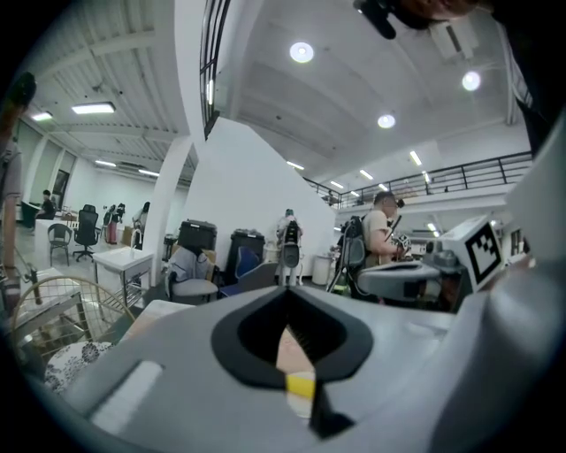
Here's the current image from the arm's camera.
Question: Pixel (178, 207) or pixel (172, 265): which one is nearer the camera?
Answer: pixel (172, 265)

Question: Which one is less deep in the scene, pixel (256, 259) or pixel (229, 221)?
Answer: pixel (256, 259)

Question: If I'm looking through this camera, how far away is pixel (224, 176)?
Answer: 2.76 m

Question: Tell me the distance from the camera to pixel (346, 167).
Answer: 6.95 m

